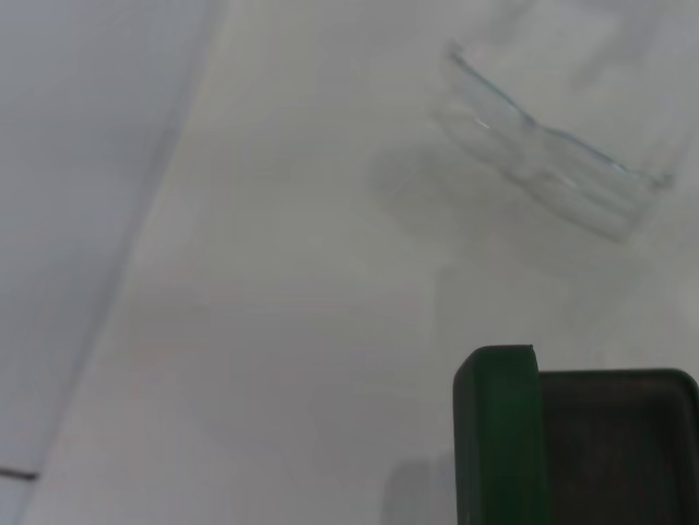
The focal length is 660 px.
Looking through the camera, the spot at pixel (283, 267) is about 44.2 centimetres away.
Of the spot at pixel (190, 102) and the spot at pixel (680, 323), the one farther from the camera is the spot at pixel (190, 102).
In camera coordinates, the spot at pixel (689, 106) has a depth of 40.4 centimetres.
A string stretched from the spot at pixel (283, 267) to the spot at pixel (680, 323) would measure 23.7 centimetres.
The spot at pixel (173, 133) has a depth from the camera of 49.3 centimetres.
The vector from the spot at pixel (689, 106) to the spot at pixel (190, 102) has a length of 33.9 centimetres.
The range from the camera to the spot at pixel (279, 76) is 51.0 centimetres.
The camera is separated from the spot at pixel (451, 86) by 45.8 centimetres.
